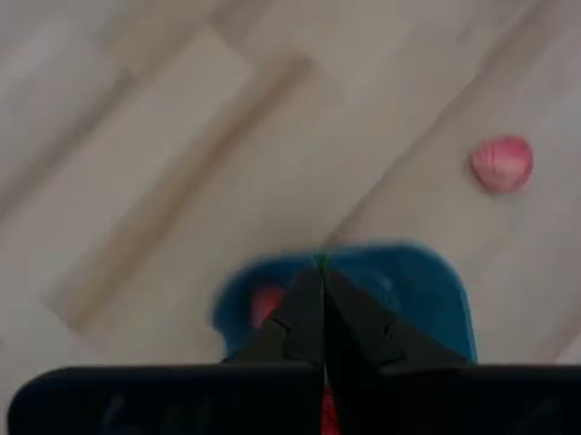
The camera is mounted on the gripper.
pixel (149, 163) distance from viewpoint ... 8.5 in
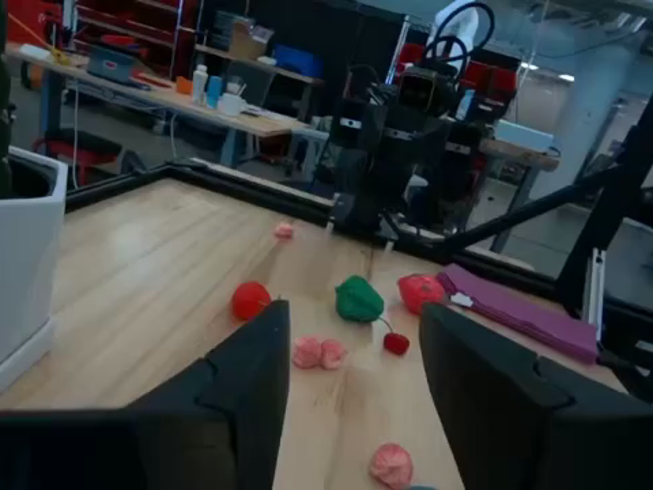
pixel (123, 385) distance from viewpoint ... 12.5 in
